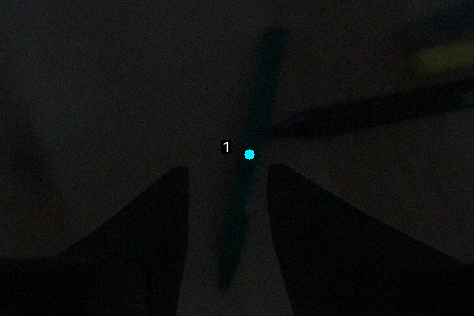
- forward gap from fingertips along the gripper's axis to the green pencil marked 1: 2 cm
